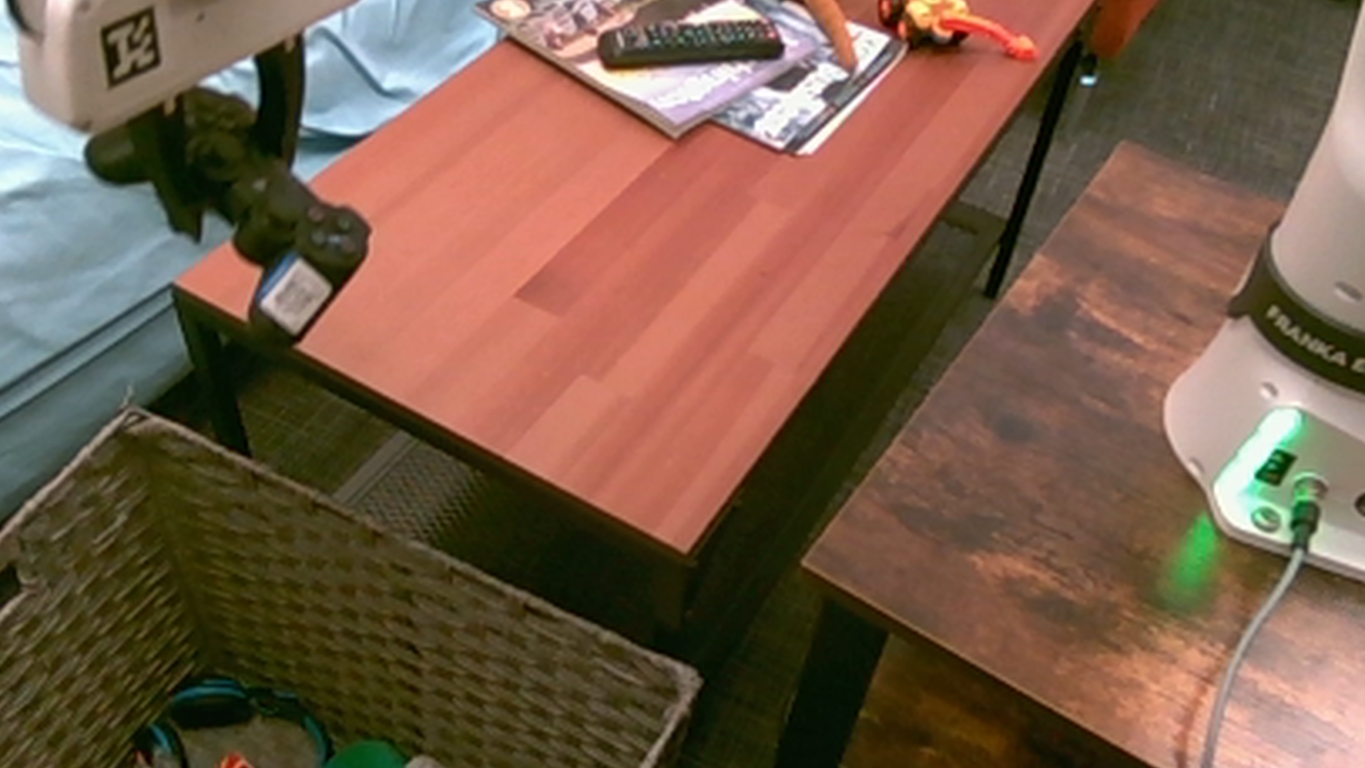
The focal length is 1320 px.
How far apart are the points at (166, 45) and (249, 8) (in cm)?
5.3
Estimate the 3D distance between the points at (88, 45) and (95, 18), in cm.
1.2
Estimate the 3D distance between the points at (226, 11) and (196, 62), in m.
0.029
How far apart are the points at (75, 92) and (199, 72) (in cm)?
7.1
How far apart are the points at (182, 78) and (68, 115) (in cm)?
6.3
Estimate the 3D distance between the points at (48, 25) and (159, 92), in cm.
6.6
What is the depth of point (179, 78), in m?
0.637
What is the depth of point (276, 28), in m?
0.678
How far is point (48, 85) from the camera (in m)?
0.589
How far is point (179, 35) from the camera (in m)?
0.625
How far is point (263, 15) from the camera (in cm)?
66.6
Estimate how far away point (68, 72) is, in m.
0.581
